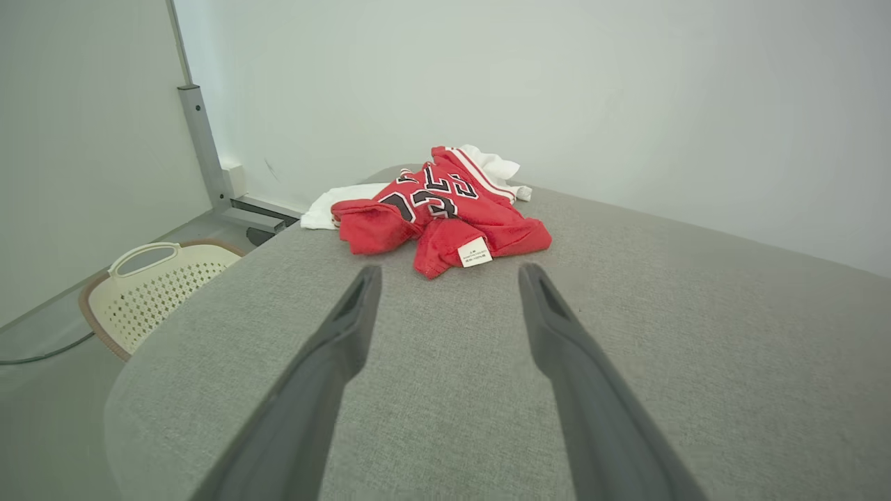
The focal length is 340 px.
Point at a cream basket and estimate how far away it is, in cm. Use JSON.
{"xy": [154, 292], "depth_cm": 61.3}
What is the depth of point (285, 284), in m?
0.301
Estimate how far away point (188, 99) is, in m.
0.705
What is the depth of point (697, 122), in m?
0.556
